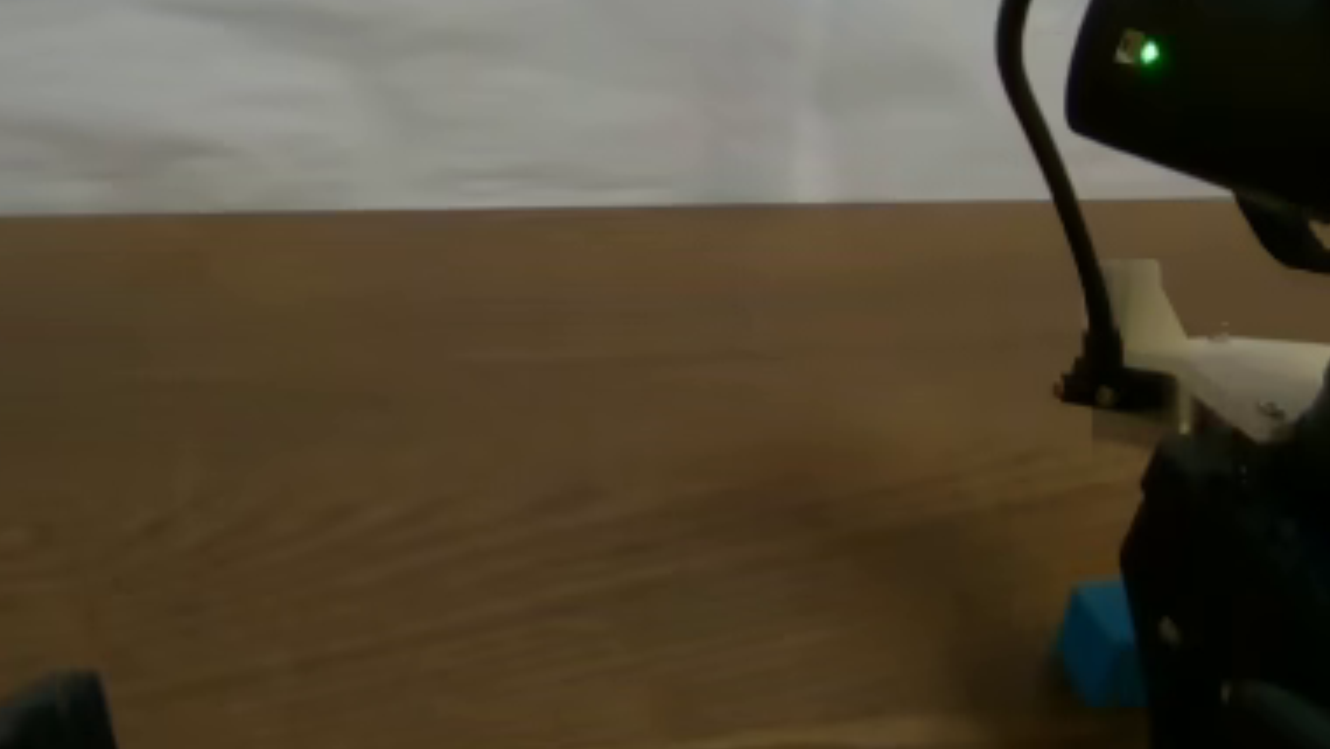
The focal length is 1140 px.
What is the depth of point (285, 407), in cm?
45.3
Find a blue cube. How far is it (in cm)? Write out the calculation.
Pixel: (1100, 645)
Endpoints: (1088, 581), (1106, 706)
Apparent span = sqrt((1106 - 1088)**2 + (706 - 581)**2) = 126 px
True span ~ 3.7 cm
Distance from the camera = focal length * true span / apparent span = 1140 * 3.7 / 126 = 33.5 cm
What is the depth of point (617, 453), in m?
0.444
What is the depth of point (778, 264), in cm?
61.0
